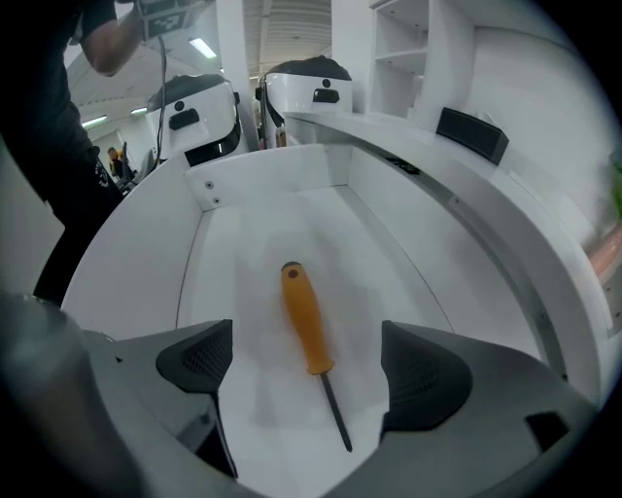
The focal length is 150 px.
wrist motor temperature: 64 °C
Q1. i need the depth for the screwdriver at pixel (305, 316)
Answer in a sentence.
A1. Measured from the camera, the screwdriver at pixel (305, 316) is 11.5 cm away.

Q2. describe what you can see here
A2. an open gripper is reaching over a white drawer with an orange-handled screwdriver in it, with white headset-like devices behind it and a person in dark clothes off to the left.

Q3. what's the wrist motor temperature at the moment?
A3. the wrist motor is at 64 °c.

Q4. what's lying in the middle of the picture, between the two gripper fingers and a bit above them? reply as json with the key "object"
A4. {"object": "screwdriver"}

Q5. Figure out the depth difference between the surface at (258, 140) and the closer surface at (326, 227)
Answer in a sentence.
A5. Along the optical axis, the surface at (258, 140) lies beyond the surface at (326, 227) by 83.4 cm.

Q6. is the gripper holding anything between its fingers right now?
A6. no, it's not holding anything

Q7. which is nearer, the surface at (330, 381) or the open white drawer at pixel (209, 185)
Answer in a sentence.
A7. Measured from the camera, the closer of the surface at (330, 381) and the open white drawer at pixel (209, 185) is the surface at (330, 381).

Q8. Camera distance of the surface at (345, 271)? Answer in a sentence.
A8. From where the picture was taken, the surface at (345, 271) is about 16.1 cm away.

